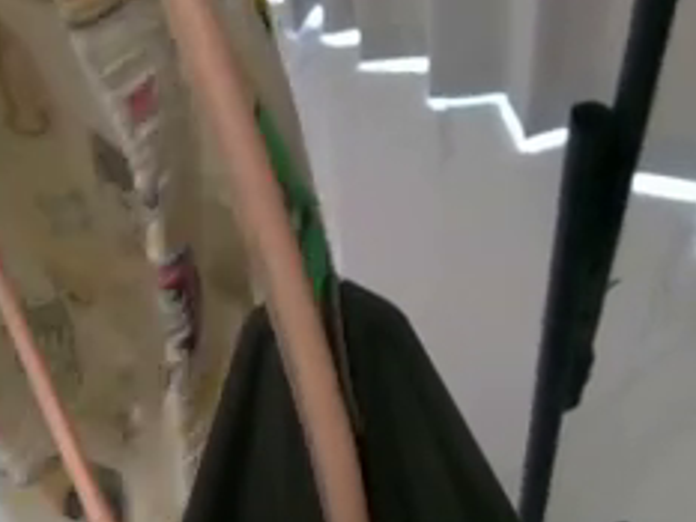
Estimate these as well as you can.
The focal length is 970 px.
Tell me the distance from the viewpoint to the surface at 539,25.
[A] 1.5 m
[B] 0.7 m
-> [A]
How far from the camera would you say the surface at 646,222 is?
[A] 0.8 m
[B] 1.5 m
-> [B]
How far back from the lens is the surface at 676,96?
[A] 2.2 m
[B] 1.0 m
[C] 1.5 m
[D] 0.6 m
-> [C]
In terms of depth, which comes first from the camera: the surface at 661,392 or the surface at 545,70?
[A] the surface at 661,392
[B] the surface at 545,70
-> [A]
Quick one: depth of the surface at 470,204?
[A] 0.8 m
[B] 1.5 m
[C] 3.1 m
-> [B]
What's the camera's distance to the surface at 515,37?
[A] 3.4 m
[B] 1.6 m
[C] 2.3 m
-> [B]
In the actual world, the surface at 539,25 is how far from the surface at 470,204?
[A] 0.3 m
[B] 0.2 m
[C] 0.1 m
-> [A]
